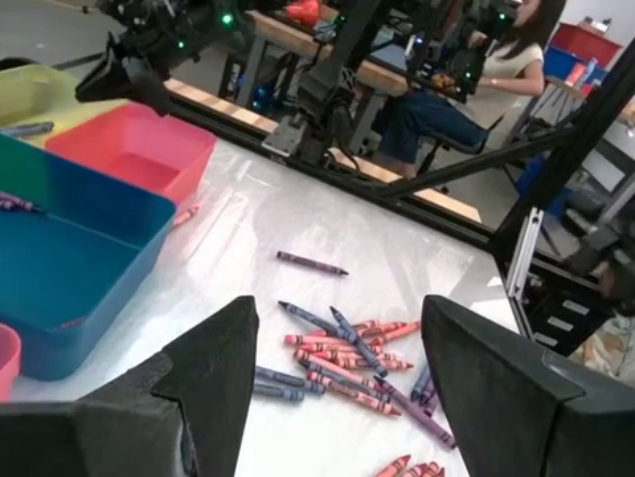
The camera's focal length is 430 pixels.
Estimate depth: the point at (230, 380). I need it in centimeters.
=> 8.0 centimeters
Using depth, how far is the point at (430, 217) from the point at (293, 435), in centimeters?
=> 52.9 centimeters
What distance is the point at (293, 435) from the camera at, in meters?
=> 0.350 meters
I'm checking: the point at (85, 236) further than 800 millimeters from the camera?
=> no
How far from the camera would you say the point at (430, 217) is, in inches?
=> 30.9 inches
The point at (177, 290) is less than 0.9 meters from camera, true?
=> yes
